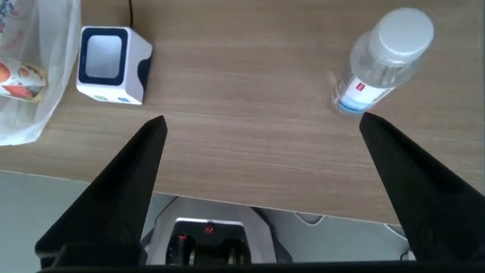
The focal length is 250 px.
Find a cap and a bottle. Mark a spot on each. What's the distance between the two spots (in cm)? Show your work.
Cap: pixel (403, 32), depth ≈ 18.1 cm
Bottle: pixel (389, 48), depth ≈ 18.5 cm
Difference in the image plane ≈ 1.3 cm
Depth difference = 18.5 − 18.1 = 0.4 cm
Straight-line distance = √(difference in the image plane² + depth difference²) = √(1.3² + 0.4²) = 1.4 cm
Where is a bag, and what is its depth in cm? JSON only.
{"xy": [39, 22], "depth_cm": 48.3}
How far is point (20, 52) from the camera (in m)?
0.477
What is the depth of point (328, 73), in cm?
38.4
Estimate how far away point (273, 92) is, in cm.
39.6
